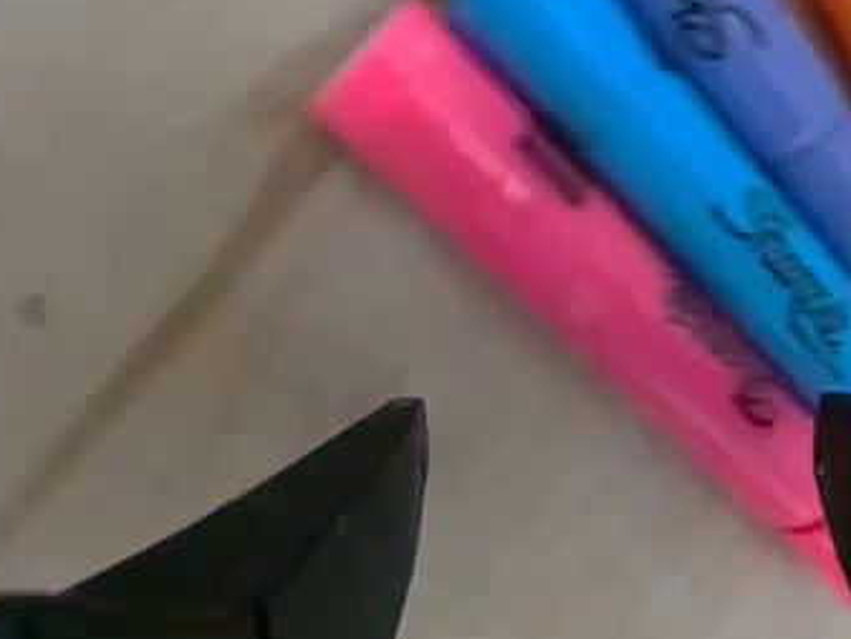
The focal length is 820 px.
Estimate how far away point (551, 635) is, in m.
0.12
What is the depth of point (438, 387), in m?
0.11
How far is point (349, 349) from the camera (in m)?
0.11
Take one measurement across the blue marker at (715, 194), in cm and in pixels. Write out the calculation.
Actual size ~ 1.5 cm
Opposite edges: (663, 238), (753, 164)
Apparent size = sqrt((753 - 663)**2 + (238 - 164)**2) = 117 px
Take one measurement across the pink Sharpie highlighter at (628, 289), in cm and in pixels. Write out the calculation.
Actual size ~ 1.7 cm
Opposite edges: (572, 346), (663, 255)
Apparent size = sqrt((663 - 572)**2 + (346 - 255)**2) = 129 px
